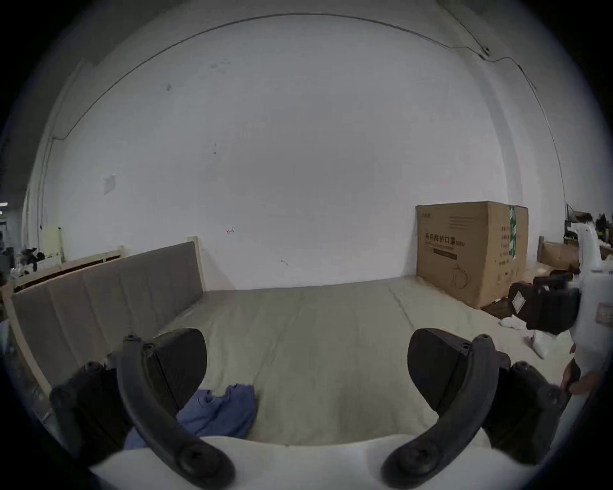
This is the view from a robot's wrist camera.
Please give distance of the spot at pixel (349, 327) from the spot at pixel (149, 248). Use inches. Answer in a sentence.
The spot at pixel (349, 327) and the spot at pixel (149, 248) sit about 60.2 in from each other.
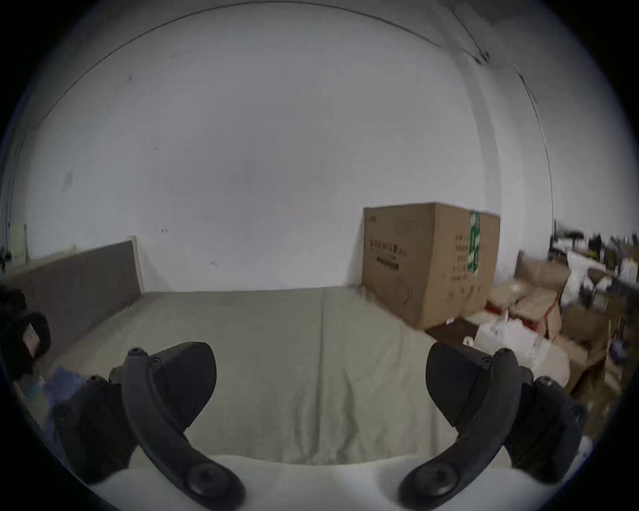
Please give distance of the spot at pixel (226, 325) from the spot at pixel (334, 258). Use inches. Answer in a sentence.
The spot at pixel (226, 325) and the spot at pixel (334, 258) sit about 28.6 in from each other.
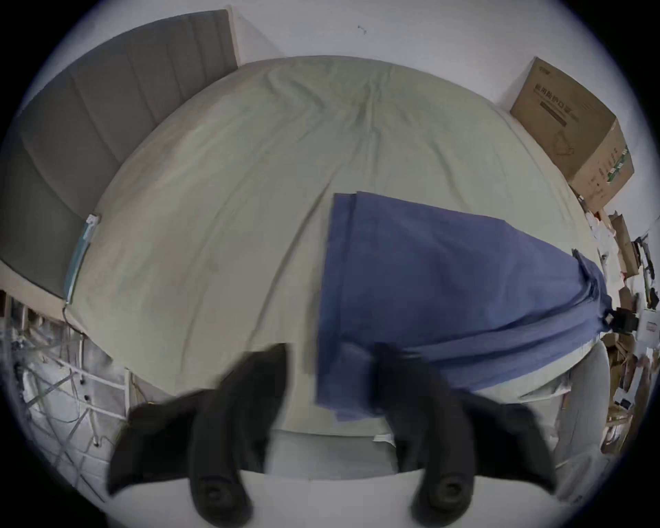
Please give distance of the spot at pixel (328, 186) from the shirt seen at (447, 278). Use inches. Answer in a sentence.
The spot at pixel (328, 186) and the shirt seen at (447, 278) sit about 5.6 in from each other.
